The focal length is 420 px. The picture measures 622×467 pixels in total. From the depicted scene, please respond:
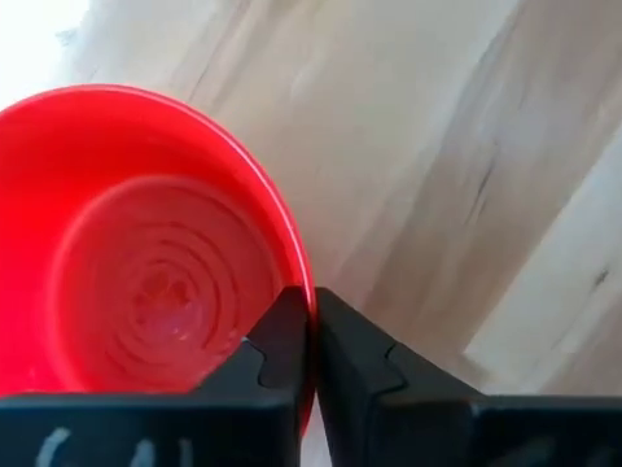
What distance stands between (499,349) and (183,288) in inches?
3.98

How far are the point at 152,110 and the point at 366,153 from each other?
69mm

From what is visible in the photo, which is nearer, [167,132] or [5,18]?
[167,132]

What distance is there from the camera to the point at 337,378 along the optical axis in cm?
7.7

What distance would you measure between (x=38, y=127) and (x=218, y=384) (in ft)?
0.307

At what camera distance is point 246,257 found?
0.442 feet

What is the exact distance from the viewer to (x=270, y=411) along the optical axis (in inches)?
1.34

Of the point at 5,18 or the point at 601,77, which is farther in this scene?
the point at 5,18

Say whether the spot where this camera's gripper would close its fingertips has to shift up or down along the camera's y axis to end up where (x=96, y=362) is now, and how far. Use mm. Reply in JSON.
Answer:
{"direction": "down", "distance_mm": 24}

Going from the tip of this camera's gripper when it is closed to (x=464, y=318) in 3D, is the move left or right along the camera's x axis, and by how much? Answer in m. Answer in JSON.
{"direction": "right", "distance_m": 0.047}

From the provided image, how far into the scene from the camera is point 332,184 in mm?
142

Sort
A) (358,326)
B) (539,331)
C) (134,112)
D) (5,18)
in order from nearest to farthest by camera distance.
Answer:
(358,326), (134,112), (539,331), (5,18)

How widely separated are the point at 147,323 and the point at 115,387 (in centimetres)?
2.4

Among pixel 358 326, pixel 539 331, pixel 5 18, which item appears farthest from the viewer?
pixel 5 18

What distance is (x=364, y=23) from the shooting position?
0.471ft

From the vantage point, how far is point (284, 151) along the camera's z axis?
5.73 inches

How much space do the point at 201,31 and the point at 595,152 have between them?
5.35 inches

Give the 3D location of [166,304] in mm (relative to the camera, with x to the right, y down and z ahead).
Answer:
(-49, 24, 138)

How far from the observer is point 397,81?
141 mm

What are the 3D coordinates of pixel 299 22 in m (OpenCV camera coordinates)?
(-0.004, -0.074, 0.147)

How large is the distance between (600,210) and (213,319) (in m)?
0.122

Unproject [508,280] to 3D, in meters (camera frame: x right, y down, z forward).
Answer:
(0.060, 0.014, 0.132)

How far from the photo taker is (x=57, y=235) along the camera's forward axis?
0.433 ft

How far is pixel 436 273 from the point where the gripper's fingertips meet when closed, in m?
0.047

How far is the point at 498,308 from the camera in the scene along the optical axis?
0.435 ft

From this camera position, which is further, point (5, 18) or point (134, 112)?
point (5, 18)

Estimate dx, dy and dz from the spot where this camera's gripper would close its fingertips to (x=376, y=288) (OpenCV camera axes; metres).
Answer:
(0.021, -0.002, 0.029)
